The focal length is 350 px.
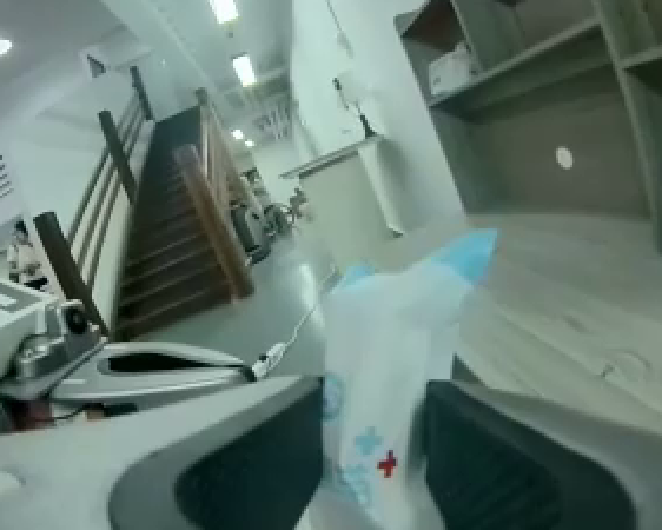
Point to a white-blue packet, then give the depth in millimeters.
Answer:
[382, 389], 100 millimeters

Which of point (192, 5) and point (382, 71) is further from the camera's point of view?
point (192, 5)

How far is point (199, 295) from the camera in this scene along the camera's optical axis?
118.66 inches

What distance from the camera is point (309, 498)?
10.1cm

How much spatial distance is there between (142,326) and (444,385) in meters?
3.43

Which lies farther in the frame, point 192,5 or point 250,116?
point 250,116

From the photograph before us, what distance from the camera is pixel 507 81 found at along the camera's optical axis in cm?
69.1

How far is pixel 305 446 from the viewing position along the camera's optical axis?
0.330 ft

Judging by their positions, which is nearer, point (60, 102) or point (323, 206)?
point (323, 206)

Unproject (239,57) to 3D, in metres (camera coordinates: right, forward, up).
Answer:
(-1.102, 3.576, 2.303)

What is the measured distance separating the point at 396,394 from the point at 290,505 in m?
0.04

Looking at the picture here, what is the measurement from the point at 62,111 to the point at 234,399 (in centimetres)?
480.3

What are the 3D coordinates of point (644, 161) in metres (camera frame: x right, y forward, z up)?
(0.414, 0.351, 0.123)

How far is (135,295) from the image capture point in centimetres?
329.5

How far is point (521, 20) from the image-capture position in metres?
0.56

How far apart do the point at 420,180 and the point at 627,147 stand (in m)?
1.11

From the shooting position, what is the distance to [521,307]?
0.47m

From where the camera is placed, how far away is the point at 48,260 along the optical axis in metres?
2.65
